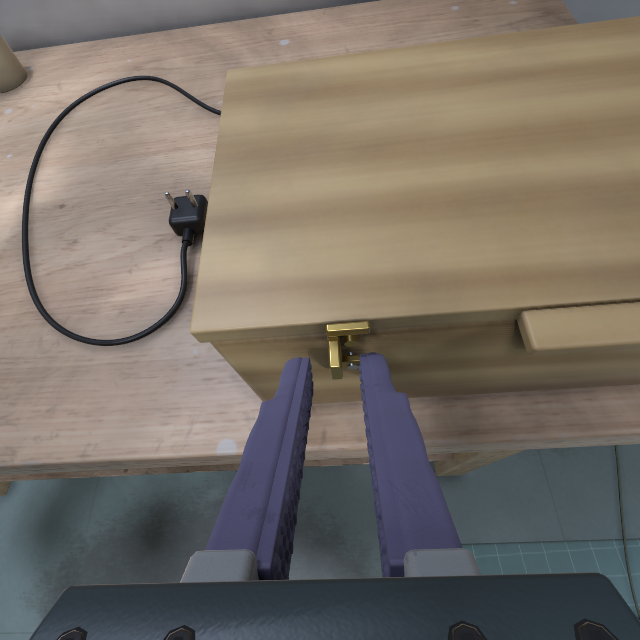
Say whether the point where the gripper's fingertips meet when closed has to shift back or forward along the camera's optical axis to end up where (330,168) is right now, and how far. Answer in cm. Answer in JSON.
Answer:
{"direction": "forward", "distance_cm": 3.2}

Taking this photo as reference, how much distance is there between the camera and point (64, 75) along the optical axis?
532 mm

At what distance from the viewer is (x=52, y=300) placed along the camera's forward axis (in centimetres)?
34.6

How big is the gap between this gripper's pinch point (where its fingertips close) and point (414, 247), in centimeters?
6.7

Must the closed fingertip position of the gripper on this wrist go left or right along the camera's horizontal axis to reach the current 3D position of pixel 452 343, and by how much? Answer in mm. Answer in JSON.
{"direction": "right", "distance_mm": 57}

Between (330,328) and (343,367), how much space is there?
4.3 centimetres

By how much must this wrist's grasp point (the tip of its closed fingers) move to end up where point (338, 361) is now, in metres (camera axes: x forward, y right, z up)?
(-0.012, 0.001, 0.006)

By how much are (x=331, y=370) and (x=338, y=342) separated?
1.2 centimetres

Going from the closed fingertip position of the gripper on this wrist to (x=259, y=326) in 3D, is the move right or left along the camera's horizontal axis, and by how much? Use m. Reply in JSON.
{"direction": "left", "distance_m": 0.033}

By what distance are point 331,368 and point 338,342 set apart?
0.012 metres

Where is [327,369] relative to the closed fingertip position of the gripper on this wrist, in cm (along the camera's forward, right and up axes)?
(4.1, -0.3, -0.4)

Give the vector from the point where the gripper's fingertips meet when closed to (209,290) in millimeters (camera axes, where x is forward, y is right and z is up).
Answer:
(4, -58, 37)

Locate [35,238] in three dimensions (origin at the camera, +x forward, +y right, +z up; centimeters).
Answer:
(38.6, -29.5, 8.5)

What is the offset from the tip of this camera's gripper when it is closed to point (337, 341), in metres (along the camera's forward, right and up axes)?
(-0.007, 0.000, 0.014)

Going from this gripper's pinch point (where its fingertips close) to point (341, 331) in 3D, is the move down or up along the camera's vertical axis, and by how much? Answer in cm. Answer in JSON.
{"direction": "up", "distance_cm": 1.9}

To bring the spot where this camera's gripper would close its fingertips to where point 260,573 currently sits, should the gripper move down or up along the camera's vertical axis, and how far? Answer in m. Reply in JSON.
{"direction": "down", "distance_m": 0.024}

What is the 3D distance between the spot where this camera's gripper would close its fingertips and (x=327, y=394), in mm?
88

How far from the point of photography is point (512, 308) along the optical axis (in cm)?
15.1

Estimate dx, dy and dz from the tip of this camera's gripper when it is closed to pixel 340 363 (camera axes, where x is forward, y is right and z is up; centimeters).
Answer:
(-1.2, 0.1, 0.5)

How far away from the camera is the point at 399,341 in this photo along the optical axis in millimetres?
177
